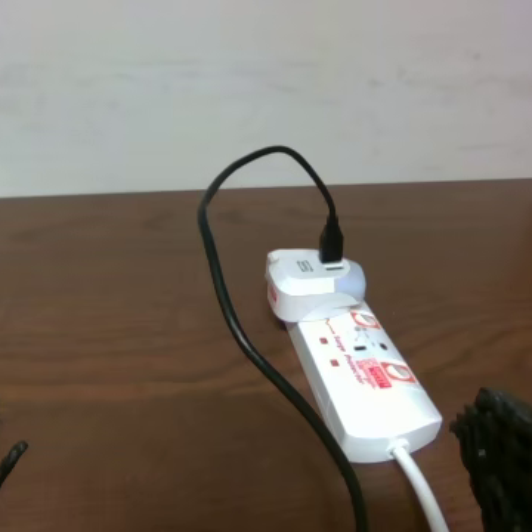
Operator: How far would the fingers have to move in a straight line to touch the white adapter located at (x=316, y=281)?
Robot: Roughly 26.2 centimetres.
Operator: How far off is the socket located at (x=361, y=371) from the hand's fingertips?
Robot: About 23.8 centimetres.
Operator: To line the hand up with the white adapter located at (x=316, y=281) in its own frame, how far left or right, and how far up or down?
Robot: 7.1 centimetres to the right and 8.4 centimetres down.
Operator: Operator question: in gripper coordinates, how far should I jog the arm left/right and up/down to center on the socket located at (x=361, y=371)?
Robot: 9.3 centimetres to the right and 12.1 centimetres down.
